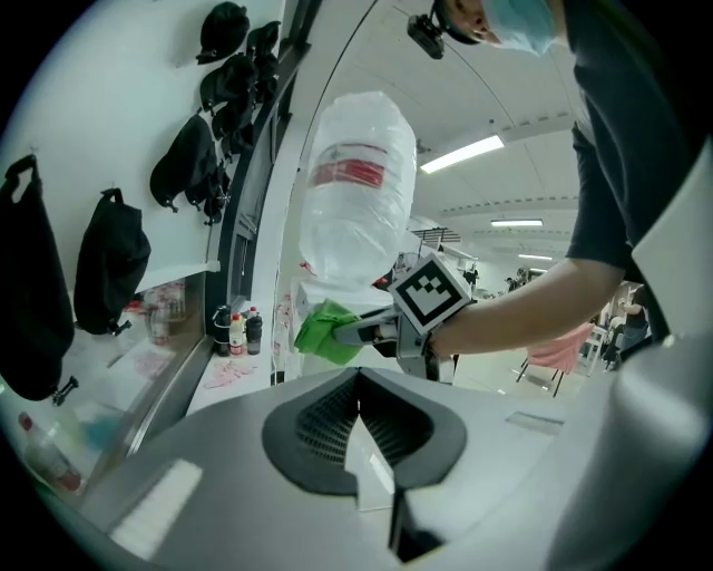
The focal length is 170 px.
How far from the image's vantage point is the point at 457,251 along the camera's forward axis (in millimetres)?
3903

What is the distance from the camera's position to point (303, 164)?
2.728m

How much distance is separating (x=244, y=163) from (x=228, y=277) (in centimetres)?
59.2

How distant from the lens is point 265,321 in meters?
1.220

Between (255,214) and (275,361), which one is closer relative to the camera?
(275,361)

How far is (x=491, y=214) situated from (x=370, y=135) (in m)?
4.348

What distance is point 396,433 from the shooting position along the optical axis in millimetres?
68

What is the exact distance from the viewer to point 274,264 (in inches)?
65.42

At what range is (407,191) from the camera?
358mm

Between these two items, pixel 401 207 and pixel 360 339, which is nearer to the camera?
pixel 360 339

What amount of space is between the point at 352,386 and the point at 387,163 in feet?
1.299

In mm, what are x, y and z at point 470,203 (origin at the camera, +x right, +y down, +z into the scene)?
(2655, -1885, 3231)

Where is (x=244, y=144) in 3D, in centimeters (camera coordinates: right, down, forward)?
(-52.5, -66.2, 56.4)

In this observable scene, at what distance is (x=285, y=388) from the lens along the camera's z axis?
0.249 ft

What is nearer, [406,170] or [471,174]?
[406,170]

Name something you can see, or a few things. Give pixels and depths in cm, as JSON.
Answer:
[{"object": "cloth", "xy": [322, 334], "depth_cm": 25.4}]

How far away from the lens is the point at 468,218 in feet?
12.242

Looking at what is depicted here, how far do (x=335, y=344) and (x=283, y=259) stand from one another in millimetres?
1677
